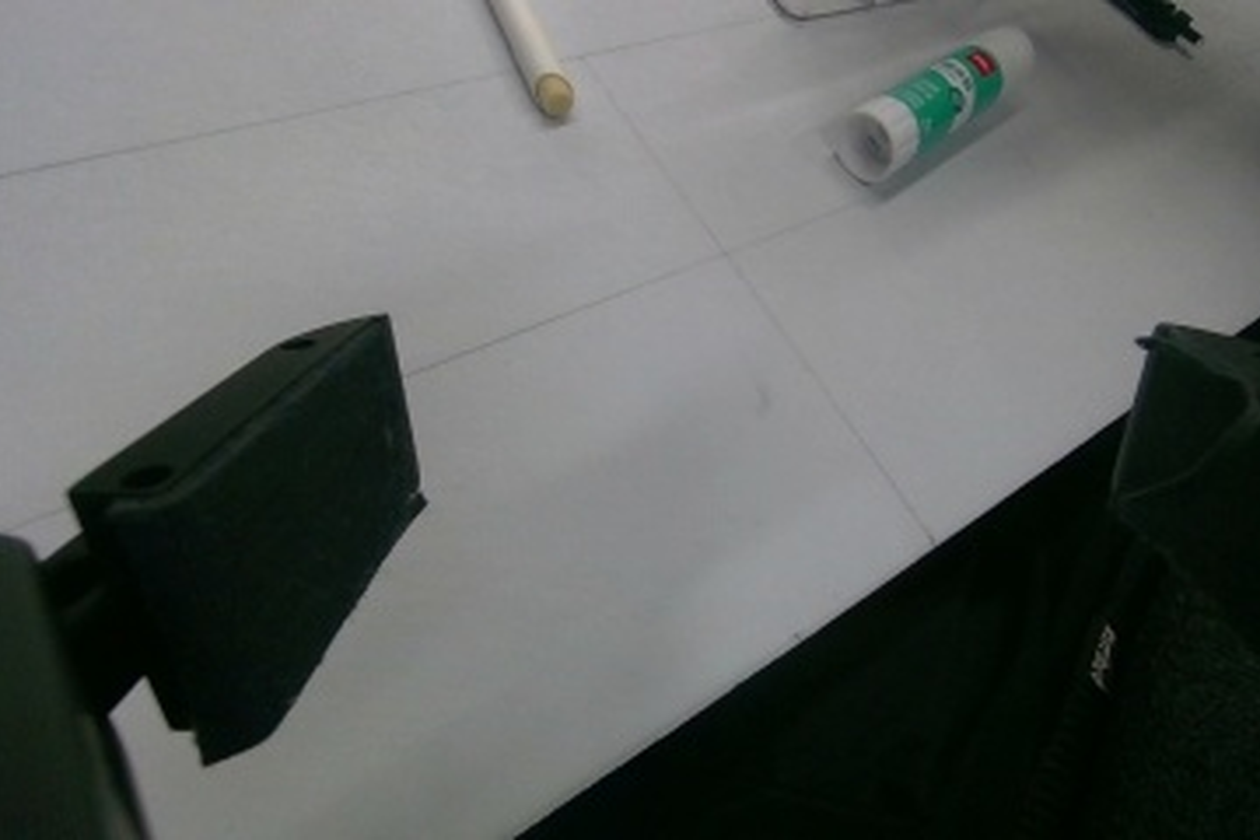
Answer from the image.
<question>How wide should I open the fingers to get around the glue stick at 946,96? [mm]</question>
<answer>22 millimetres.</answer>
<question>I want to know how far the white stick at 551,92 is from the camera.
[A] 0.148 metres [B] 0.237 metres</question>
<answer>[B]</answer>
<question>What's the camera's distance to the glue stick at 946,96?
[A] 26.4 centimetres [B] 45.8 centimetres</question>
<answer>[A]</answer>
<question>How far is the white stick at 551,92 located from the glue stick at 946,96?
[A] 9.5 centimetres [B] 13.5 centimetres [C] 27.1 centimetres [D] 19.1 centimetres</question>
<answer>[B]</answer>
